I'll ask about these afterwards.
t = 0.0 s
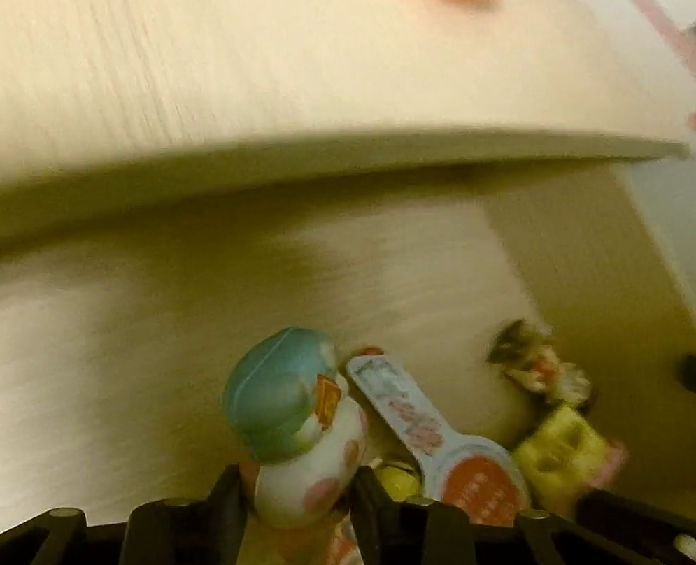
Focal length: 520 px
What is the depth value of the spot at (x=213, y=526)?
93 mm
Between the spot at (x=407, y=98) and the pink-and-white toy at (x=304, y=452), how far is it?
89 mm
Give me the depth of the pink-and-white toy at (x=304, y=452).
120 mm
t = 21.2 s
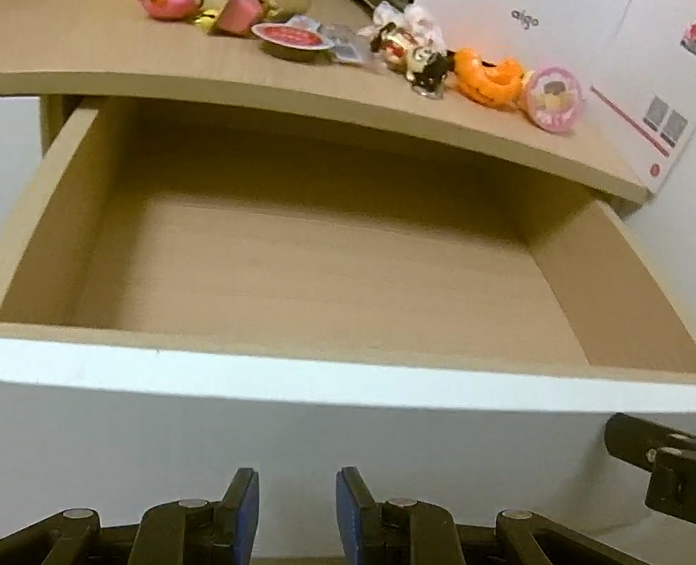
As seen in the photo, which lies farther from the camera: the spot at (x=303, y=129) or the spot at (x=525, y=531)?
the spot at (x=303, y=129)
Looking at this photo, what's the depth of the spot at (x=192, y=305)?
310 mm
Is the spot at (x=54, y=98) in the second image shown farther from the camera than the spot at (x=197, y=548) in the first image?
yes
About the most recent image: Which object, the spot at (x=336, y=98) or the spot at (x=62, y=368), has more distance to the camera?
the spot at (x=336, y=98)
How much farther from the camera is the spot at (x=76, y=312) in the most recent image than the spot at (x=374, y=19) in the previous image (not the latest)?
146 mm
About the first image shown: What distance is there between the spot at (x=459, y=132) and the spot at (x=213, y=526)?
112 mm
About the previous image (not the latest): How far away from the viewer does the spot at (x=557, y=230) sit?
298 mm
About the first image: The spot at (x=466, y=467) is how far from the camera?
217 mm
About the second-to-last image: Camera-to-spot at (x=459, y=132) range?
136 mm
